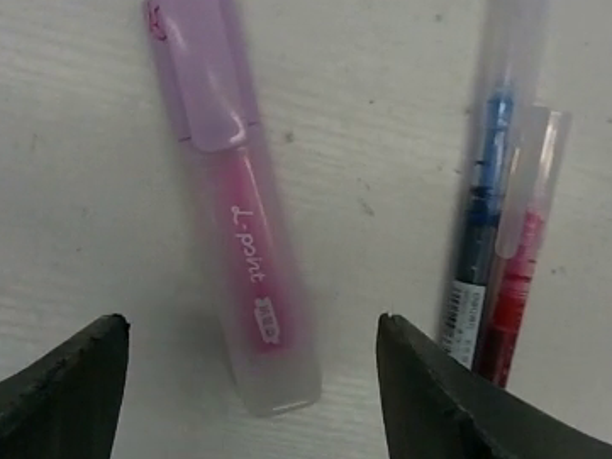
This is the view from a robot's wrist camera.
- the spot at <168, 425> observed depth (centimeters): 19.0
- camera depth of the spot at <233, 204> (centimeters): 17.7
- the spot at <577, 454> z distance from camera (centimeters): 7.8
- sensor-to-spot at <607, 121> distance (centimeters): 19.8
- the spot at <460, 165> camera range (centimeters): 19.4
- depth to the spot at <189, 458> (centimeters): 19.1
